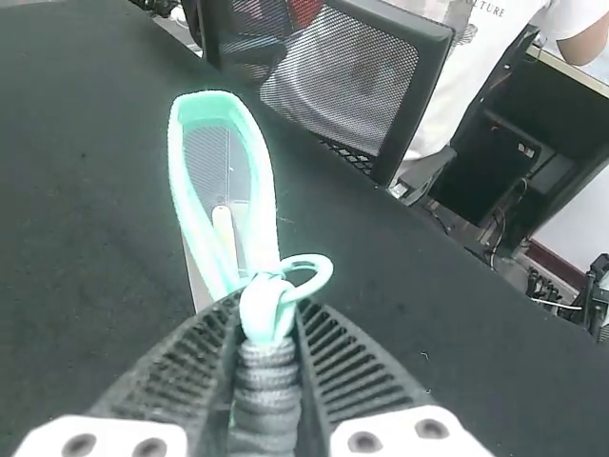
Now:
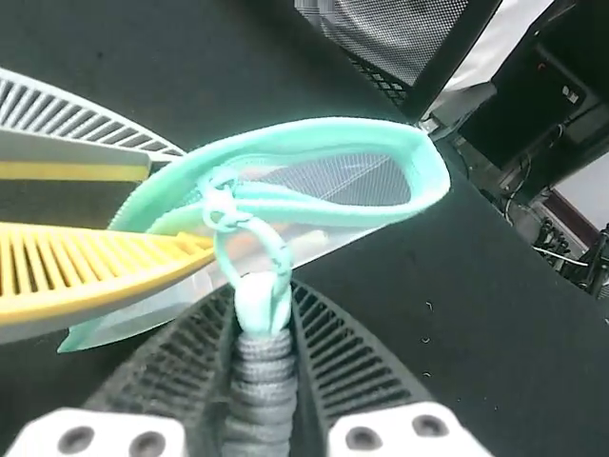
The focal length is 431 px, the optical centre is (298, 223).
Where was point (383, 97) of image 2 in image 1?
[353, 169]
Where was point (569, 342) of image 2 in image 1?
[568, 375]
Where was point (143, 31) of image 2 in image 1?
[122, 135]
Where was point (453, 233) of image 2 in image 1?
[434, 283]
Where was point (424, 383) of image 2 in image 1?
hidden
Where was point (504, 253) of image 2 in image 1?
[487, 296]
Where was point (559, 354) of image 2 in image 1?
[560, 389]
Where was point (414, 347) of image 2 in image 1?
hidden
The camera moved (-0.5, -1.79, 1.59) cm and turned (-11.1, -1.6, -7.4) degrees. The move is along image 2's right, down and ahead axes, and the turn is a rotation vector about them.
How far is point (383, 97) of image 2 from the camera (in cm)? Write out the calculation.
Match in image 1: (353, 169)
Lens distortion: small
Corrected for the turn = (353, 169) rotated by (11.1, 1.6, 7.4) degrees = (380, 90)
Disparity in y = 90 - 97 = -7 px, too small to triangulate
Estimated depth ≈ 52.0 cm
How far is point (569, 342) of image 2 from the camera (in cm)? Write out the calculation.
Match in image 1: (568, 375)
Lens distortion: small
Corrected for the turn = (568, 375) rotated by (11.1, 1.6, 7.4) degrees = (554, 320)
Disparity in y = 320 - 342 = -22 px
Pixels from centre = 320 - 223 = 97 px
Depth = (focal length * move down - pixels from centre * move ahead) / disparity = (431 * (-1.79) - 97 * 1.59) / (-22) = (-771.49 - 154.23) / (-22) = -925.72 / (-22) = 42.1 cm
